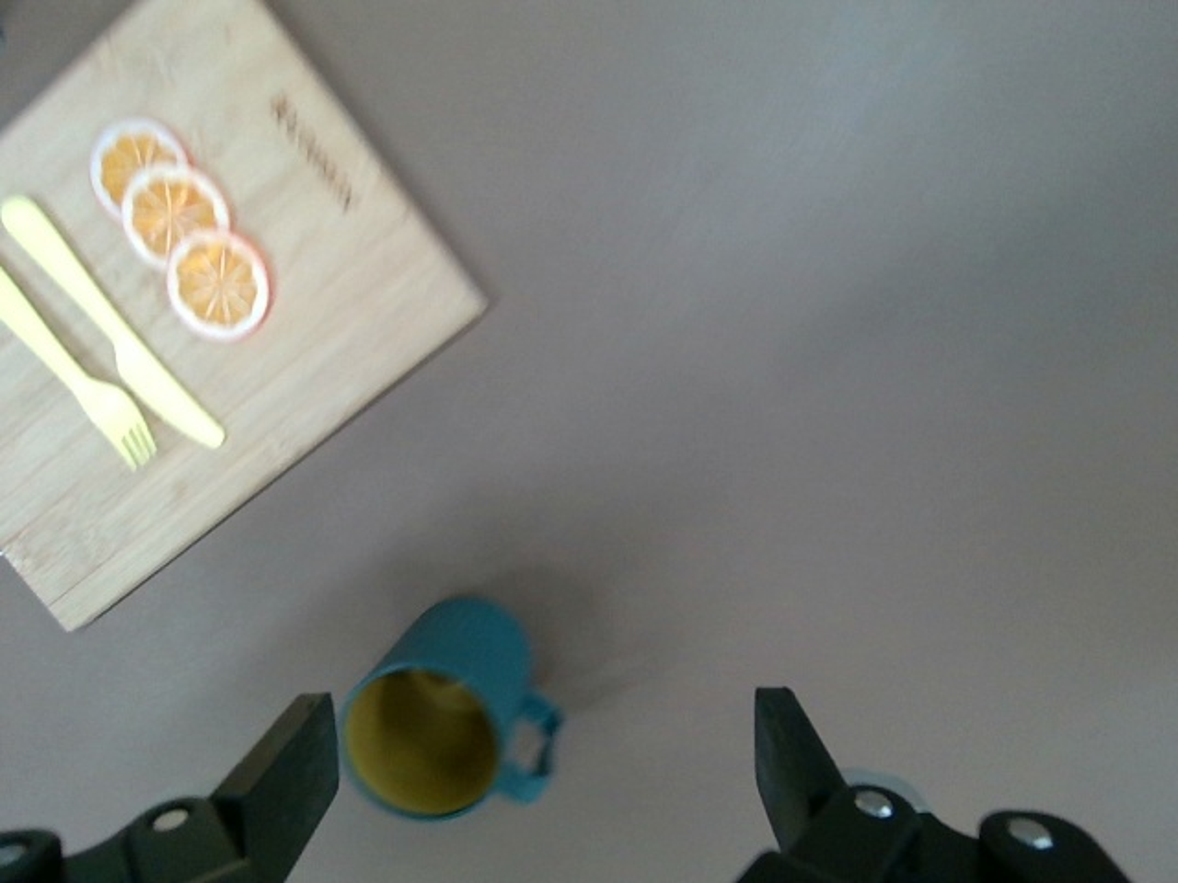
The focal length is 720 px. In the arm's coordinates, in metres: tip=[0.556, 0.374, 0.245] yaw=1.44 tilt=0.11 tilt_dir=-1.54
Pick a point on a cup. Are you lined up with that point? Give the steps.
Cup: pixel (427, 725)
Spot straight below the gripper: (619, 491)
Gap right in the image ≈ -0.110 m
Gap up in the image ≈ -0.131 m
Image right, in the arm's axes = (cos(yaw), sin(yaw)) = (cos(1.44), sin(1.44)) = (0.130, 0.991)
Image up, in the arm's axes = (-sin(yaw), cos(yaw)) = (-0.991, 0.130)
Move = gap right · image right + gap up · image up = -0.110 · (0.130, 0.991) + (-0.131) · (-0.991, 0.130) = (0.116, -0.126) m
Goal = tip + move = (0.556, 0.374) + (0.116, -0.126) = (0.672, 0.248) m
Length of the move = √(0.116² + (-0.126)²) = 0.171 m
Lined up (within 0.02 m)? 0.171 ≥ 0.02, so no
